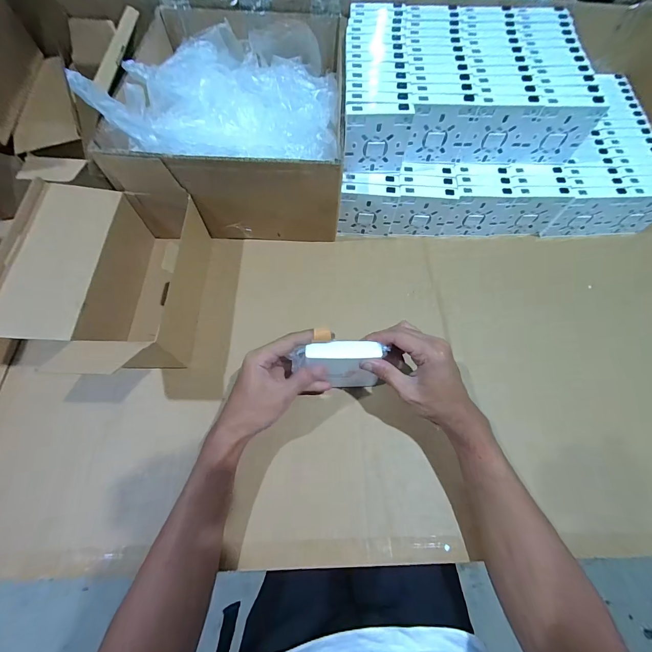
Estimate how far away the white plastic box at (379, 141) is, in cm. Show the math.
Edge pixels: (344, 137), (411, 137)
Physical span ≈ 9.2 cm
Span in pixels = 411 − 344 = 67 px
Focal length ≈ 320 px
Distance = focal length × physical span ÷ span in pixels = 320 × 9.2 ÷ 67 = 43.9 cm
